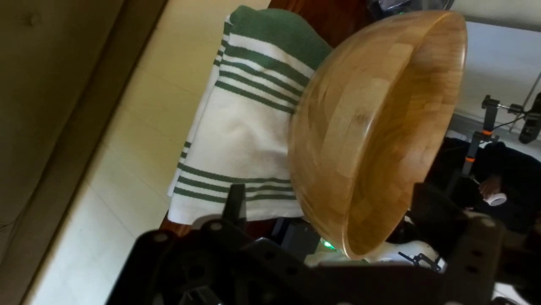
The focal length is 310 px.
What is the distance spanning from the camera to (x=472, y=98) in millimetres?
2406

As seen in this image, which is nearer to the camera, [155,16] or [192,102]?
[192,102]

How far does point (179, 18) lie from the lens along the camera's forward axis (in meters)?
0.578

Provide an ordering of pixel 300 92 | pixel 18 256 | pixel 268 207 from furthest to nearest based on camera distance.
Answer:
pixel 18 256
pixel 268 207
pixel 300 92

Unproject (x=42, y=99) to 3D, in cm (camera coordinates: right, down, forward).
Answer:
(-37.1, -8.8, 50.2)

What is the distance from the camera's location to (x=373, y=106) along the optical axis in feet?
0.749

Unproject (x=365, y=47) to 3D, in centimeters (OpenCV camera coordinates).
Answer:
(7.7, -8.8, 25.6)

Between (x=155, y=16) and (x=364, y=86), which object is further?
(x=155, y=16)

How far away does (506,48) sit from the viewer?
2.375m

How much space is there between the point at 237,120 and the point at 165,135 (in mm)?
276

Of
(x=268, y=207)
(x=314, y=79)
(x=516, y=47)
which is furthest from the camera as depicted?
(x=516, y=47)

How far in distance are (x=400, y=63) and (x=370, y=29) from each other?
6.1 cm

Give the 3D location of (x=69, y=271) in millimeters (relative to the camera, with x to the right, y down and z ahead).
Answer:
(-380, 220, 581)

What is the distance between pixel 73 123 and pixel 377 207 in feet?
1.726

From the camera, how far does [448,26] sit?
306 millimetres

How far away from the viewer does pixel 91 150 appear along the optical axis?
59.5 centimetres

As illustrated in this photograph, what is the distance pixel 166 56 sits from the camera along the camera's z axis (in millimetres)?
575

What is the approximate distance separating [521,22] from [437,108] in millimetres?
2735

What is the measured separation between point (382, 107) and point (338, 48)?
0.301ft

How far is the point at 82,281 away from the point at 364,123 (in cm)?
58.6

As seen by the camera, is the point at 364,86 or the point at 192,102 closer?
the point at 364,86

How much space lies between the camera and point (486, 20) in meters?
2.563

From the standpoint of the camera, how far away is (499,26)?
2.440 meters
